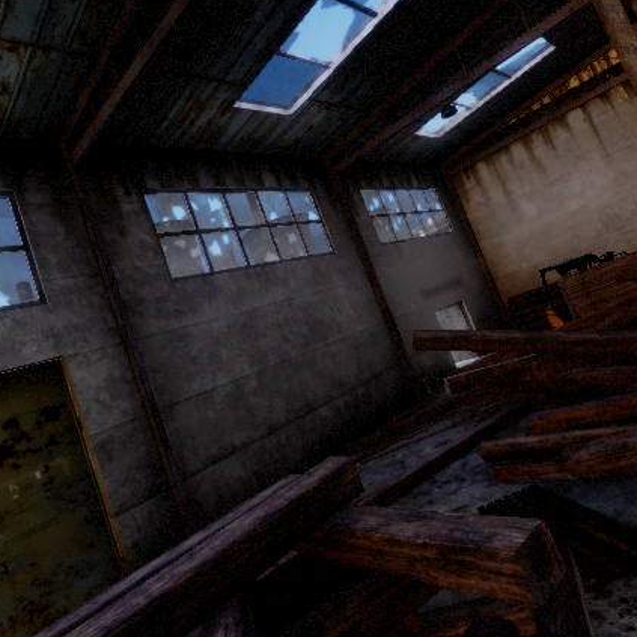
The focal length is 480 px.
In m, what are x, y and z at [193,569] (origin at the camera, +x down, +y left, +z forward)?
(1.23, 0.62, 2.40)

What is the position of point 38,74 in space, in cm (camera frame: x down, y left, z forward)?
(-382, 439, 707)

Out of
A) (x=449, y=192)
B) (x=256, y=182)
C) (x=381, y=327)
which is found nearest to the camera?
(x=256, y=182)

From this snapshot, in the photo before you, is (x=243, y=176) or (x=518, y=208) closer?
(x=243, y=176)

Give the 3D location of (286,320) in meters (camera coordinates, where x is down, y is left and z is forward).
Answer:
(0.01, 0.80, 11.61)

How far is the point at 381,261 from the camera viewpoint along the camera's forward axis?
1533 centimetres

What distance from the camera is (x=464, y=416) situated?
10750 millimetres

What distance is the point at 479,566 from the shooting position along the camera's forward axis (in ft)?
6.93

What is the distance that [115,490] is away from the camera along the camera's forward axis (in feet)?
25.5

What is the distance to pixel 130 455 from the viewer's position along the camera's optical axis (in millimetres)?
8081

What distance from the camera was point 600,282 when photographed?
1161cm

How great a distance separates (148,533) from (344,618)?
6.56 m

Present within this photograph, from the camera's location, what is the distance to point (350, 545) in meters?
2.80

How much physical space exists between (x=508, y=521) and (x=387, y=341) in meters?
12.2

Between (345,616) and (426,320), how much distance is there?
14.2m

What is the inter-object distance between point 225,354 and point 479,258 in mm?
13976

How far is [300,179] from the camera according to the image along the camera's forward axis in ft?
44.6

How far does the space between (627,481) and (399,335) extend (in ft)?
28.6

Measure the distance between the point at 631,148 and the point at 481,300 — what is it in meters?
7.13

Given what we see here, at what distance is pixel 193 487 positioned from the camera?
874cm

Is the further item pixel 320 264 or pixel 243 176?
pixel 320 264

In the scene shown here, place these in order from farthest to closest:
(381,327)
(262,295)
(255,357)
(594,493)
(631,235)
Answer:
1. (631,235)
2. (381,327)
3. (262,295)
4. (255,357)
5. (594,493)

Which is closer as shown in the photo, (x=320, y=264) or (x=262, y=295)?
(x=262, y=295)
